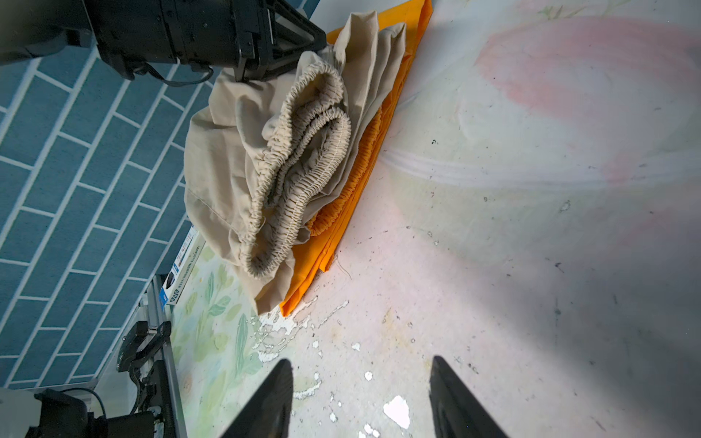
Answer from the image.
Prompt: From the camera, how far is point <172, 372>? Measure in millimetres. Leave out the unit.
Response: 382

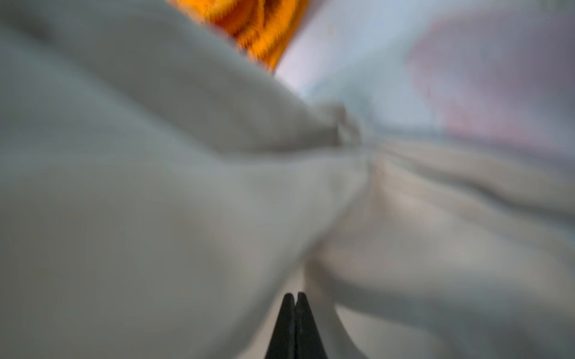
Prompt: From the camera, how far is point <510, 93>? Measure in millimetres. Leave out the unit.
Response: 90

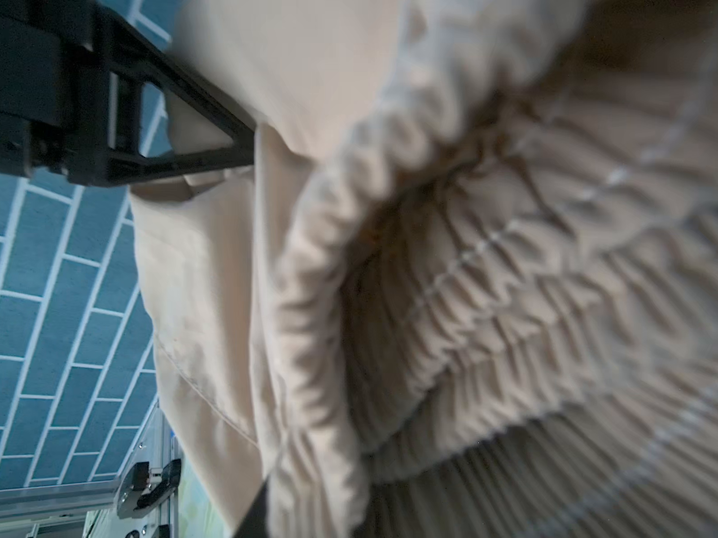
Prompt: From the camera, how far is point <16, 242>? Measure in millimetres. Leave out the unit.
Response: 310

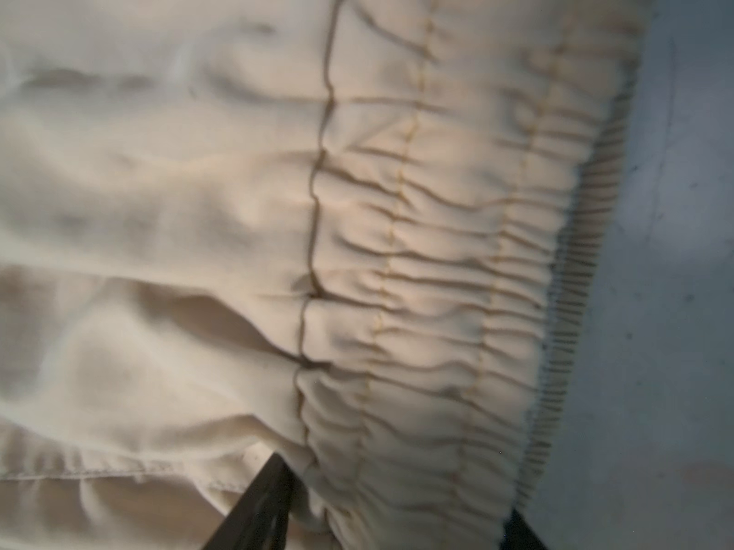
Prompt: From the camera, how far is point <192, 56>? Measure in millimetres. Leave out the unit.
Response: 74

